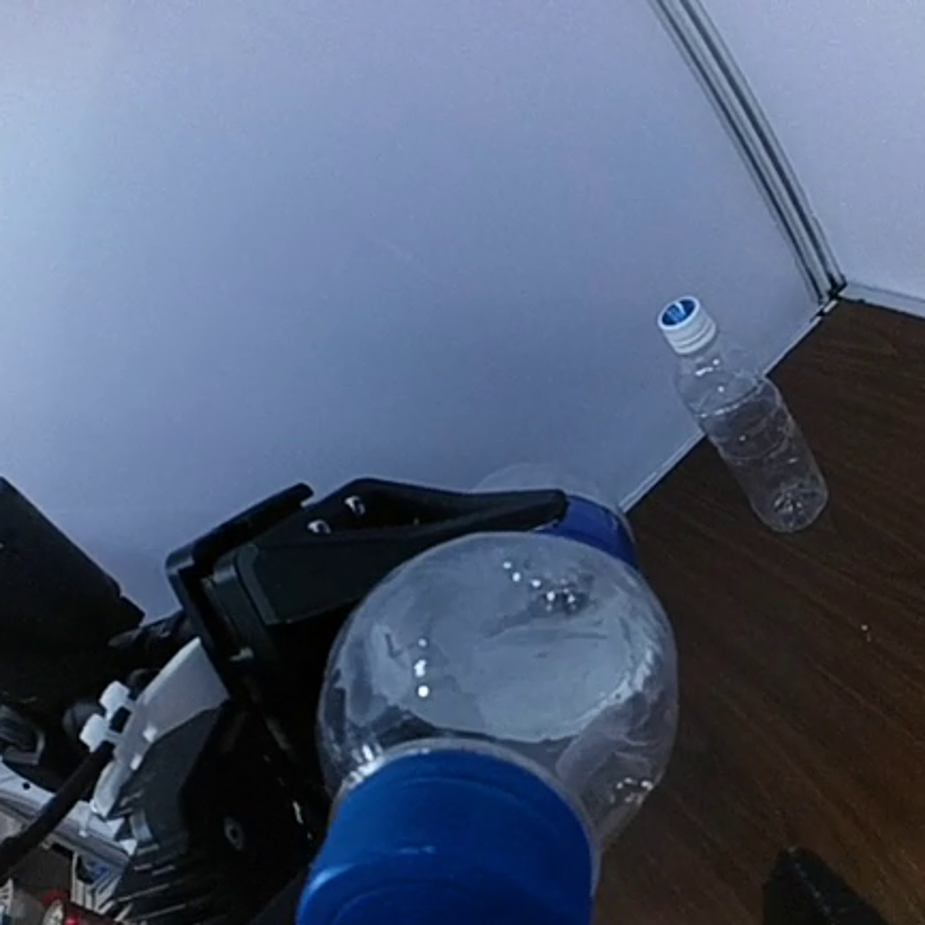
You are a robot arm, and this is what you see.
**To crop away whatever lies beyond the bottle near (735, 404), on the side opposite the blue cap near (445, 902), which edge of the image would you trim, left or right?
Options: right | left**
right

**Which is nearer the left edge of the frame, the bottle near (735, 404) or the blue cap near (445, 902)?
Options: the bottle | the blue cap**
the blue cap

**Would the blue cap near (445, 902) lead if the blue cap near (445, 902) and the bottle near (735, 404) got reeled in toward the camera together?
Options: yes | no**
yes

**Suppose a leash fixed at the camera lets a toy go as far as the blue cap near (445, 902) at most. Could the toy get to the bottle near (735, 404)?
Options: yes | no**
no

